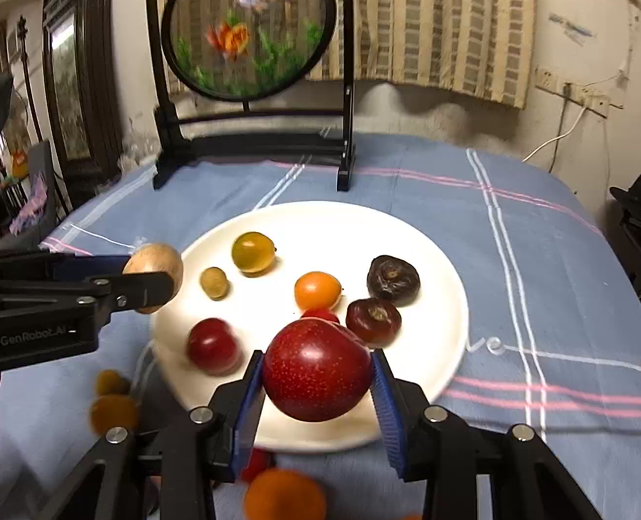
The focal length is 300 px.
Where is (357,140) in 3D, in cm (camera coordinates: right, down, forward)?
(7.6, -24.7, 58.2)

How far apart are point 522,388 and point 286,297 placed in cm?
21.4

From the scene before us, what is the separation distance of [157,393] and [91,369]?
3.34 inches

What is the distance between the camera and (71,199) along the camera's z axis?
1.46m

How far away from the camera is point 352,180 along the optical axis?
44.9 centimetres

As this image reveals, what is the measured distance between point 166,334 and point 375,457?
17.6cm

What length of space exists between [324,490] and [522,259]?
30.0cm

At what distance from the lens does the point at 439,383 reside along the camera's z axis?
0.541 feet

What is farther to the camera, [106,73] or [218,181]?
[106,73]

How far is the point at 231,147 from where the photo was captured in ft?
1.63

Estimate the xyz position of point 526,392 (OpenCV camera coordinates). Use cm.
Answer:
(15.7, 9.7, 17.3)

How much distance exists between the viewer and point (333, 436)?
0.15 metres

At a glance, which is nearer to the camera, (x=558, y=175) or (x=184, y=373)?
(x=184, y=373)

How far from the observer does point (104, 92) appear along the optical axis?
103.4 cm

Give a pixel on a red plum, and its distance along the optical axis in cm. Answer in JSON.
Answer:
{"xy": [317, 368], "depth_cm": 9.4}

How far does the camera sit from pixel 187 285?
258 millimetres

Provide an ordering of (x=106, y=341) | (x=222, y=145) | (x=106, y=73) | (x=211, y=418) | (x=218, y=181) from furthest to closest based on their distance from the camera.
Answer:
(x=106, y=73) → (x=222, y=145) → (x=218, y=181) → (x=106, y=341) → (x=211, y=418)

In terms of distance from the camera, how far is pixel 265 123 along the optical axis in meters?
1.13
